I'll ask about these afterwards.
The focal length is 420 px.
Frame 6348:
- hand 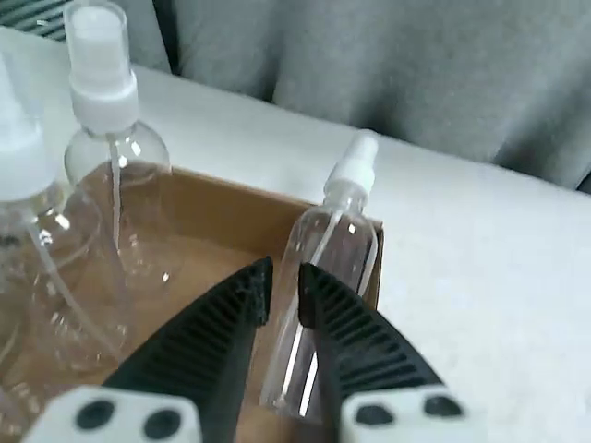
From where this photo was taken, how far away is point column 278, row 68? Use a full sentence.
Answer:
From where the picture was taken, point column 278, row 68 is about 14.4 inches away.
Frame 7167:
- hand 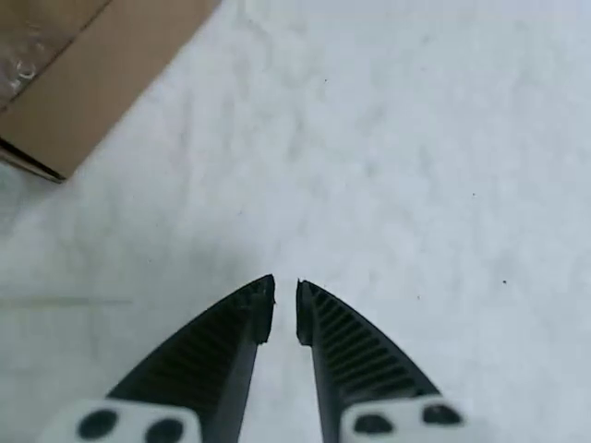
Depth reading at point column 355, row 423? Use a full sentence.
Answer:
Seen from the camera, point column 355, row 423 lies at a depth of 2.9 inches.
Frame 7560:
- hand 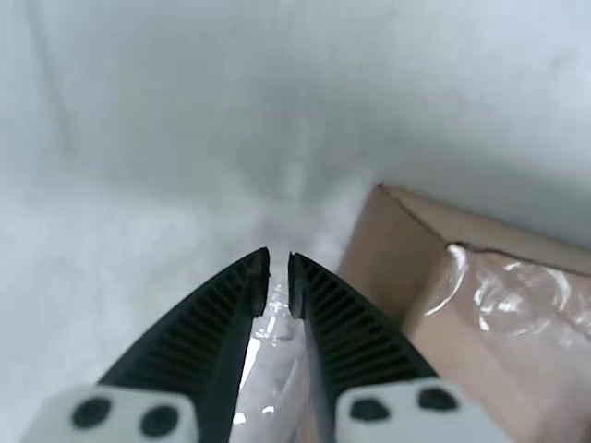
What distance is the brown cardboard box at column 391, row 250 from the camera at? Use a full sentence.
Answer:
The scene depth at the brown cardboard box at column 391, row 250 is 5.6 inches.
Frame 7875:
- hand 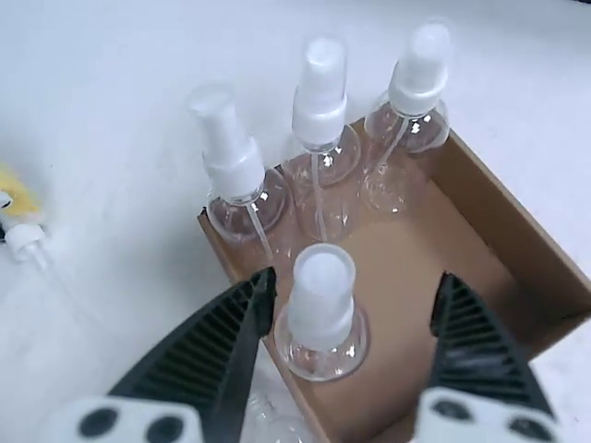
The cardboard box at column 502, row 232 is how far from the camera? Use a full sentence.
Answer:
The cardboard box at column 502, row 232 appears at a camera distance of 10.1 inches.
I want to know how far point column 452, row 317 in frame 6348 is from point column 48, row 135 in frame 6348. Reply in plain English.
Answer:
Straight-line distance, point column 452, row 317 in frame 6348 to point column 48, row 135 in frame 6348: 13.0 inches.
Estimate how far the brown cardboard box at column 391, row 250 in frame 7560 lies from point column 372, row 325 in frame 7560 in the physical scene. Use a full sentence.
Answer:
A string stretched from point column 372, row 325 in frame 7560 to the brown cardboard box at column 391, row 250 in frame 7560 would measure 1.8 inches.
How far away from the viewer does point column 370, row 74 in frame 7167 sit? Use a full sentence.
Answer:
The depth of point column 370, row 74 in frame 7167 is 7.4 inches.
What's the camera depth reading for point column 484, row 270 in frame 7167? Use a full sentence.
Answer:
Along the camera's viewing axis, point column 484, row 270 in frame 7167 is 7.1 inches out.
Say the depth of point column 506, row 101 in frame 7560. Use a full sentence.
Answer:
Measured from the camera, point column 506, row 101 in frame 7560 is 6.3 inches away.
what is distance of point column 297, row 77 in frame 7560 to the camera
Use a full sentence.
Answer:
The camera sees point column 297, row 77 in frame 7560 at a depth of 5.7 inches.
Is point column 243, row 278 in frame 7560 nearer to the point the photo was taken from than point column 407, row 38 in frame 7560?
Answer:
Yes.
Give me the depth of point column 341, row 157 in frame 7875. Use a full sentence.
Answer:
Relative to the camera, point column 341, row 157 in frame 7875 sits at a depth of 8.2 inches.
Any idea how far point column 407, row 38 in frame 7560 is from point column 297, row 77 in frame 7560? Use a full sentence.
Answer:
The estimated distance from point column 297, row 77 in frame 7560 to point column 407, row 38 in frame 7560 is 1.6 inches.
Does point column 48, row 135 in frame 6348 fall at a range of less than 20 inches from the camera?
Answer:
Yes.
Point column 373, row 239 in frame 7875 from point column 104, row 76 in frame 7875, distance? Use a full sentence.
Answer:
Measured in 3D, the distance from point column 373, row 239 in frame 7875 to point column 104, row 76 in frame 7875 is 10.1 inches.
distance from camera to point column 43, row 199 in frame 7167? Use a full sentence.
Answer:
From where the picture was taken, point column 43, row 199 in frame 7167 is about 6.4 inches away.
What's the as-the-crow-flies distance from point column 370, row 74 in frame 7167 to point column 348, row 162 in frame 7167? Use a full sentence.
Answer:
The real-world distance between point column 370, row 74 in frame 7167 and point column 348, row 162 in frame 7167 is approximately 1.7 inches.
